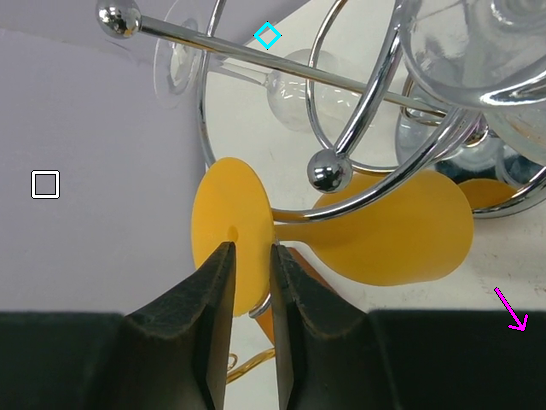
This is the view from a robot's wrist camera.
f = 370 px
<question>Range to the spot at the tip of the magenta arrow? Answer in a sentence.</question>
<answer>From the lens, the spot at the tip of the magenta arrow is about 3.4 cm away.</answer>
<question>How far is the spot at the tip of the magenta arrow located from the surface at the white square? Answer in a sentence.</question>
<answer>The vector from the spot at the tip of the magenta arrow to the surface at the white square has a length of 61.9 cm.</answer>
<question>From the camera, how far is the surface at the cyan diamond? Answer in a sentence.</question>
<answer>From where the picture was taken, the surface at the cyan diamond is about 55.5 cm away.</answer>
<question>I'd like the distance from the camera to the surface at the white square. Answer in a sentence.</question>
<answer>The surface at the white square has a depth from the camera of 53.5 cm.</answer>
